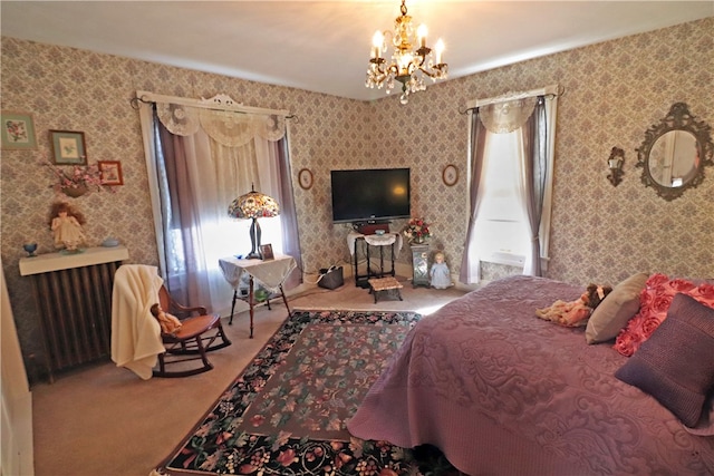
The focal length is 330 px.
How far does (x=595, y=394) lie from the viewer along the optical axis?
1.27 metres

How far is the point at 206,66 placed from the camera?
334 centimetres

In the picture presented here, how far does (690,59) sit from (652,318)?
2.54 meters

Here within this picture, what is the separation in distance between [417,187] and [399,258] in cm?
112

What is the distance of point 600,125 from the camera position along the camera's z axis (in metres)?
3.16

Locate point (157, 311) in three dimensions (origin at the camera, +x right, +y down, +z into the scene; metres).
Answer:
(-1.61, 0.60, 2.70)

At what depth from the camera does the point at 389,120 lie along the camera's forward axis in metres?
4.83

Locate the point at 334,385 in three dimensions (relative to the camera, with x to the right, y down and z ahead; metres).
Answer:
(-0.17, 1.09, 2.47)

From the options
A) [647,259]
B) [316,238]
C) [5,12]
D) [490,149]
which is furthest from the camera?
[316,238]

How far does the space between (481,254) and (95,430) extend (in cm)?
393

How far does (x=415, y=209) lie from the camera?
4.77 metres

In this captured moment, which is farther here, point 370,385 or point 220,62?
point 220,62

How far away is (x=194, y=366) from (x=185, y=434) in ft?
2.83

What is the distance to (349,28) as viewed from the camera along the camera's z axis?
261 centimetres

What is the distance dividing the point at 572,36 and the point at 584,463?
10.7 feet

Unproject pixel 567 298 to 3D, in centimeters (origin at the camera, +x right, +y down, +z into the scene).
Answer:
(133, 38, 211)

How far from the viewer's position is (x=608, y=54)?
3045 millimetres

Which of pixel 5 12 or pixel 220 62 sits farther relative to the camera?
pixel 220 62

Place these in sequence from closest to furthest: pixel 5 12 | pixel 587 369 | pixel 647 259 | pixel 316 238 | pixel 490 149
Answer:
1. pixel 587 369
2. pixel 5 12
3. pixel 647 259
4. pixel 490 149
5. pixel 316 238

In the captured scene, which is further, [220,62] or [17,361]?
[220,62]

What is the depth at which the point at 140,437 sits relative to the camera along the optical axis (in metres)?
2.03

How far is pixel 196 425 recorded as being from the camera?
2.10 metres

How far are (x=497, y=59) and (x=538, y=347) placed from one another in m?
3.11
